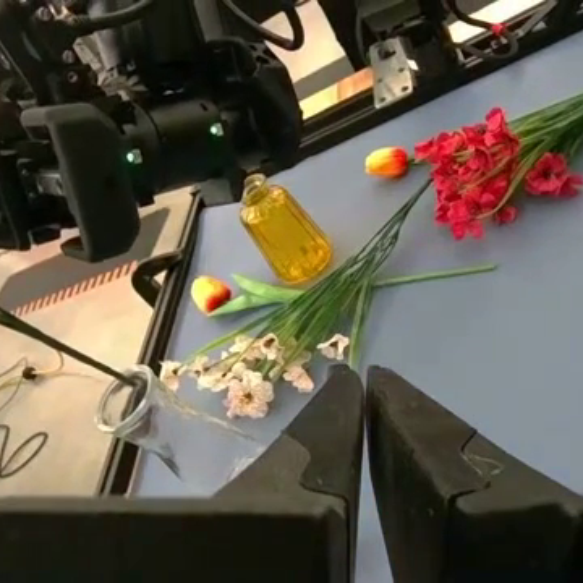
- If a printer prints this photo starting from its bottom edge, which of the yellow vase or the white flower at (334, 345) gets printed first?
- the white flower
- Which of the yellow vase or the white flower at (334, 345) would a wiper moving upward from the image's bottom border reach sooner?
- the white flower
